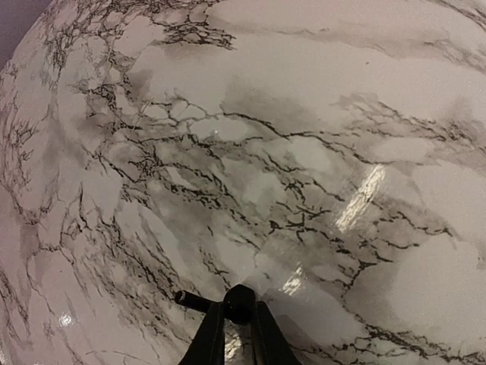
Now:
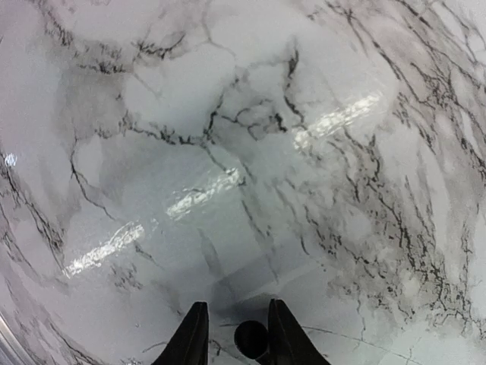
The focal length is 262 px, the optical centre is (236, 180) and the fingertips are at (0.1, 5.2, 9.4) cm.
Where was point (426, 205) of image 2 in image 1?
[155, 246]
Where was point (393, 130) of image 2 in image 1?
[122, 208]
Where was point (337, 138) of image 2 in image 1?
[99, 226]
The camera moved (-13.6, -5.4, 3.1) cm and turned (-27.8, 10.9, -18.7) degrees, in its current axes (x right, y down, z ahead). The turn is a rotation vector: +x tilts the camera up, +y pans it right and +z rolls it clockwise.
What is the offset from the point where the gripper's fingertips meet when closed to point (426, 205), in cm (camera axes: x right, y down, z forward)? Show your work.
Match in image 1: (155, 246)
Lens distortion: too large to triangulate
Depth by eye ≈ 8.2 cm
Right of the camera ≈ 7.3 cm
Down from the camera ≈ 1.0 cm
Offset = (right, down, depth) - fingertips = (7.3, 1.0, 8.2) - (0.1, 5.2, 9.4) = (7.2, -4.2, -1.2) cm
Between the fingers? no
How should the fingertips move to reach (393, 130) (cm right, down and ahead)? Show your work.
Match in image 1: (122, 208)
Lens distortion: too large to triangulate
Depth by eye ≈ 8.1 cm
Right of the camera ≈ 5.6 cm
Down from the camera ≈ -1.8 cm
Offset = (right, down, depth) - fingertips = (5.6, -1.8, 8.1) - (0.1, 5.2, 9.4) = (5.5, -7.0, -1.3) cm
Between the fingers? no
